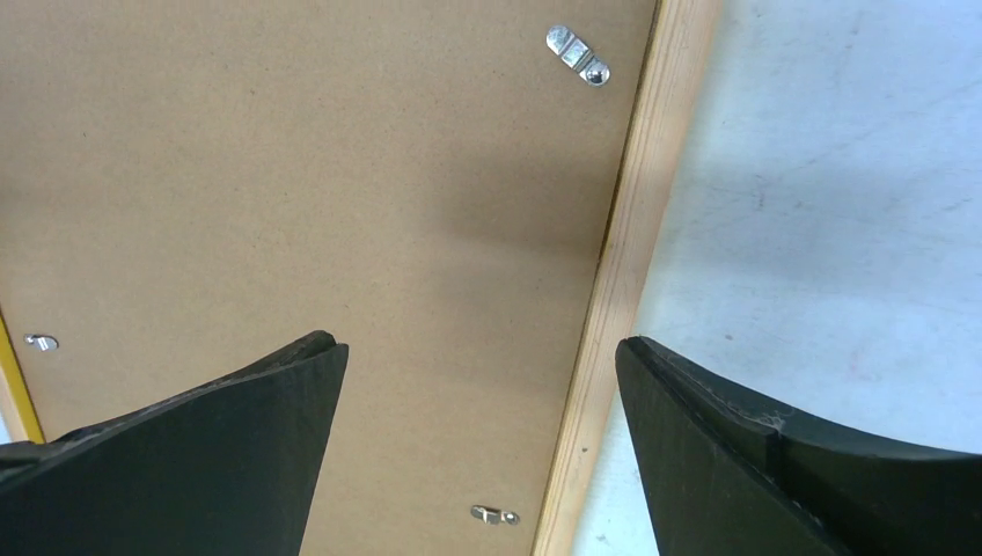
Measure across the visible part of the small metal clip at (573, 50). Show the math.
Real size ≈ 2.4 cm
Endpoints: (550, 29), (606, 81)
Size in pixels = √((606 - 550)² + (81 - 29)²) = 76 px
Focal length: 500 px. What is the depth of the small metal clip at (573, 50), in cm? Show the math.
Depth = focal length × real size / size in pixels = 500 × 2.4 / 76 = 15.8 cm
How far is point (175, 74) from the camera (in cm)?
20.2
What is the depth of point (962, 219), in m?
0.157
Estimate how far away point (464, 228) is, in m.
0.198
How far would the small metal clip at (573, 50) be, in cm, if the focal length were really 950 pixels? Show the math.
Depth = focal length × real size / size in pixels = 950 × 2.4 / 76 = 30.0 cm
